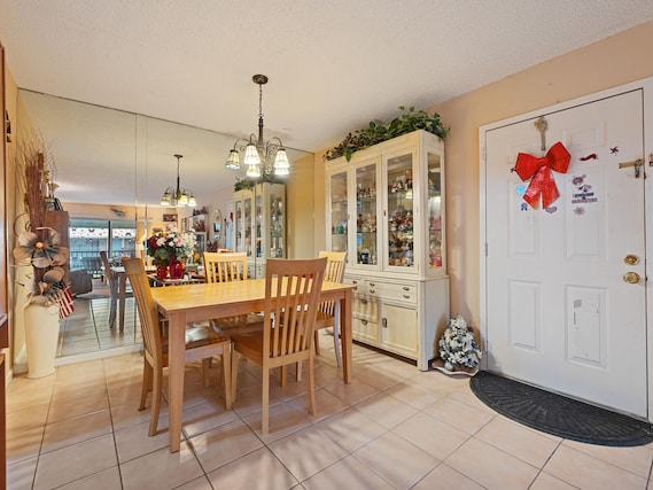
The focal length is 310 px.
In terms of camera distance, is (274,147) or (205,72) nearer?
(205,72)

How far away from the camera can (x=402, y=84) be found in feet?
8.72

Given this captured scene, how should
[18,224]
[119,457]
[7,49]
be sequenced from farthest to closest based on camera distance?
[18,224] > [7,49] > [119,457]

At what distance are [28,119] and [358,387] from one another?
141 inches

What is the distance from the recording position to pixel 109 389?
91.0 inches

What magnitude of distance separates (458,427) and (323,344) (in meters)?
1.72

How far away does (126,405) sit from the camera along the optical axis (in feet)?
6.86

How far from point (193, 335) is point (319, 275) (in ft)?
3.10

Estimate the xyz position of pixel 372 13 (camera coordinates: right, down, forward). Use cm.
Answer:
(26, -135, 183)

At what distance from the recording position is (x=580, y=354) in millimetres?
2256

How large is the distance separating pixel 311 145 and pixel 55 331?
11.2ft

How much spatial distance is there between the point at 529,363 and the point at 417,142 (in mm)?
2010

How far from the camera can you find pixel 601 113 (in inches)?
85.2

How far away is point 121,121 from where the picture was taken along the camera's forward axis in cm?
306

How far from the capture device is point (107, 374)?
258cm

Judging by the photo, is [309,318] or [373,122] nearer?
[309,318]

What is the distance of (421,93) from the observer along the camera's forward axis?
2.83m

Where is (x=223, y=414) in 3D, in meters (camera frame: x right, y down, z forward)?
(-0.67, 1.10, 2.01)

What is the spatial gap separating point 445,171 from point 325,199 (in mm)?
1569

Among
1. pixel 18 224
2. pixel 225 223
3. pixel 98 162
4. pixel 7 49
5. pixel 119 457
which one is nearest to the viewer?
pixel 119 457

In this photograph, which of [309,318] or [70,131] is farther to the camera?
[70,131]

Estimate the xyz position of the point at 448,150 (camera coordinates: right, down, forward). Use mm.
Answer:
(1144, -890, 3013)

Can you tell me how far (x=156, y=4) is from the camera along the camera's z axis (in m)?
1.71
